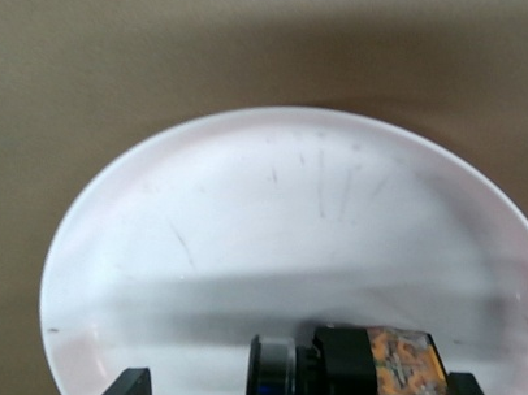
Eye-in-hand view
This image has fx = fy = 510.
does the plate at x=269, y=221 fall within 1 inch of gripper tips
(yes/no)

no

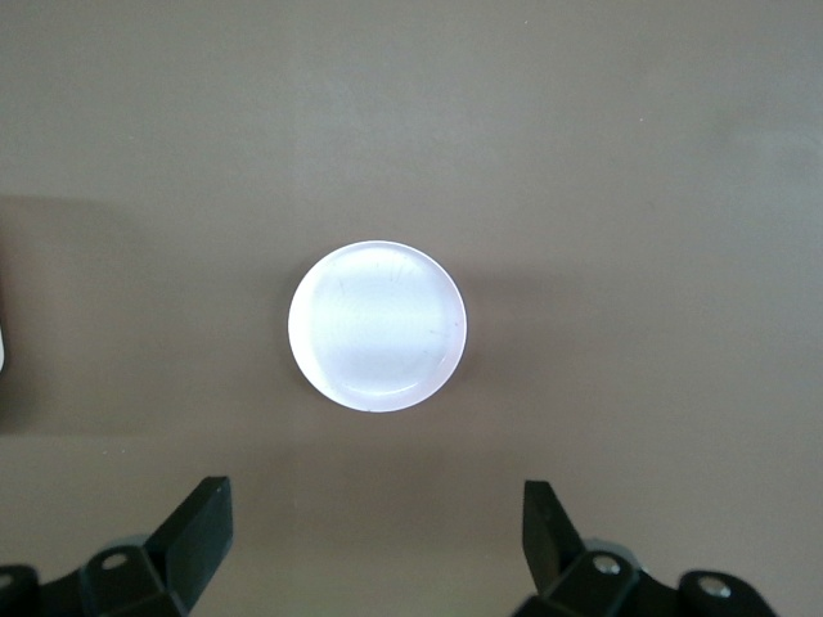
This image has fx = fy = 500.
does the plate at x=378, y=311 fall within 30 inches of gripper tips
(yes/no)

yes

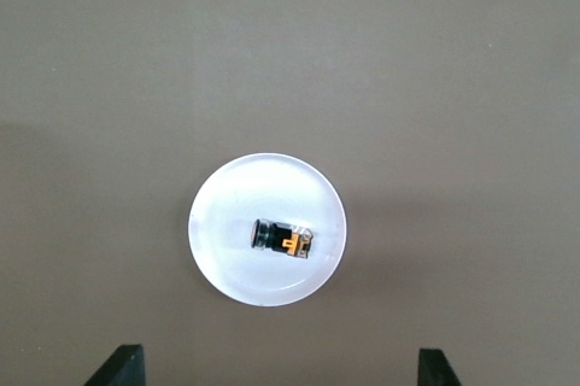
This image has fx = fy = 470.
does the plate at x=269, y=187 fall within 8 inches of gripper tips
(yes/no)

no

